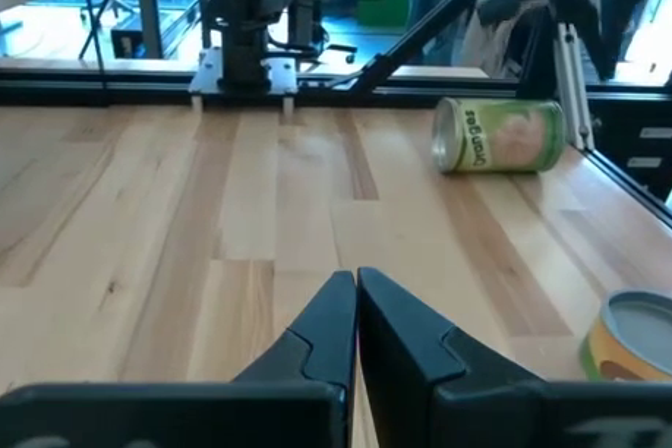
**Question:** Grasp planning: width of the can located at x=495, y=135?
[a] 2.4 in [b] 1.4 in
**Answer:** a

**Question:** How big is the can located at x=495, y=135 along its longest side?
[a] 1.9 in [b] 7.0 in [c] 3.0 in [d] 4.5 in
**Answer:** d

